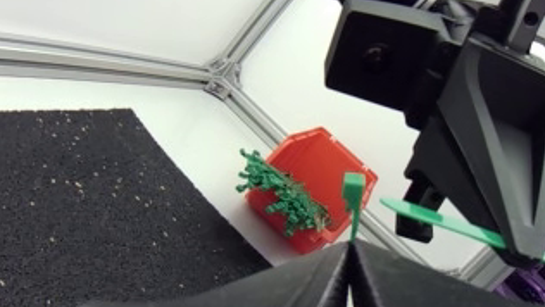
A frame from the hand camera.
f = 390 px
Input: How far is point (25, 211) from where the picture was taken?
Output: About 11.2 inches.
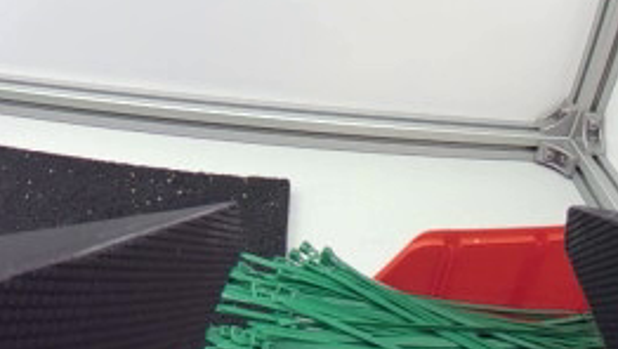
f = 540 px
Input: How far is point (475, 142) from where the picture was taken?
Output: About 25.5 inches.
